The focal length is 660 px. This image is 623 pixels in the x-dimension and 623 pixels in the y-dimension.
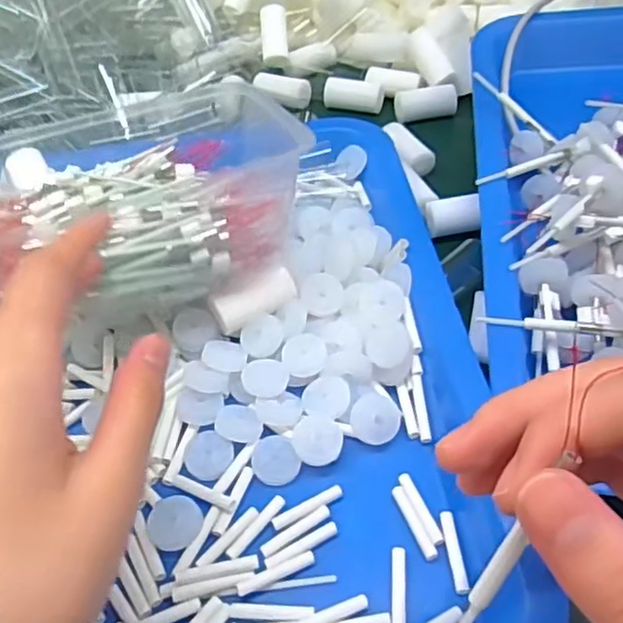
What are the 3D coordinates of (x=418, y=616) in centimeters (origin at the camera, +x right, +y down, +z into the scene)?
(3.8, 10.7, 23.0)

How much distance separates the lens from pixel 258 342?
0.31 metres

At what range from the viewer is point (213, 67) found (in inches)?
20.28

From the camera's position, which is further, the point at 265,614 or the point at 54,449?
the point at 265,614

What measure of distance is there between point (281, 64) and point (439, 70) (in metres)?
0.12

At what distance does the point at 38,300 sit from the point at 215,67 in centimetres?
37.8

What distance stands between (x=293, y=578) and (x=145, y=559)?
5.7cm

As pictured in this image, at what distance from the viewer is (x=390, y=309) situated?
302 millimetres

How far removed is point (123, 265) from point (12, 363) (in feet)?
0.37

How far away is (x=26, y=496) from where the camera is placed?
0.521 ft

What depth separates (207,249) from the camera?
0.948ft

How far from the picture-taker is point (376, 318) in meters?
0.30

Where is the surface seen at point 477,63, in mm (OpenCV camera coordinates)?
(103, -154, 409)

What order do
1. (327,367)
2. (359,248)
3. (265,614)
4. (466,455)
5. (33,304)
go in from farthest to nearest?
(359,248)
(327,367)
(265,614)
(33,304)
(466,455)

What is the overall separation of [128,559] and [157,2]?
0.44m

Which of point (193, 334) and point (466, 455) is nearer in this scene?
point (466, 455)

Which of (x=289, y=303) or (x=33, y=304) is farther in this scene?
(x=289, y=303)

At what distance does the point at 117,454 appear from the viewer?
184 mm

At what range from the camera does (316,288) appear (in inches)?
12.52

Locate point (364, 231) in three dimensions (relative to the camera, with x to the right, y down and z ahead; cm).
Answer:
(2.8, -4.2, 34.4)

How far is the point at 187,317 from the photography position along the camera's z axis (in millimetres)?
318

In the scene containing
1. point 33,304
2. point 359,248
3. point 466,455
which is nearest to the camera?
point 466,455

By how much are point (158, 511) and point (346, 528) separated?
0.245ft
